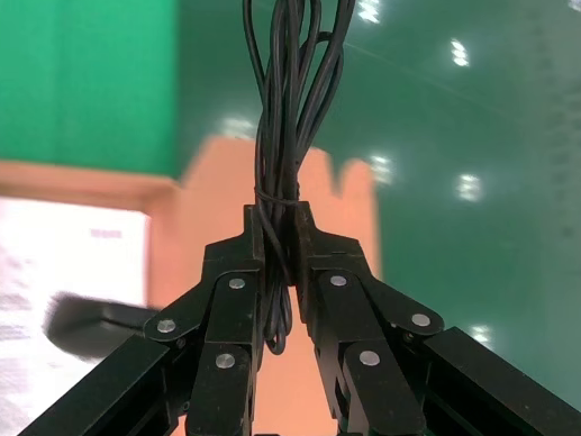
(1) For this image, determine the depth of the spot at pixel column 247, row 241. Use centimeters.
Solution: 13.4 cm
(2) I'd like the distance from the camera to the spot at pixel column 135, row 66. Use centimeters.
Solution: 45.0 cm
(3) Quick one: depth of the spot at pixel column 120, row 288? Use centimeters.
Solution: 40.8 cm
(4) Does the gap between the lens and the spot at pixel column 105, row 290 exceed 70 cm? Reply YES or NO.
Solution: NO
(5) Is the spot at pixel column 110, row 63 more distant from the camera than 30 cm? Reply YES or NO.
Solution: YES
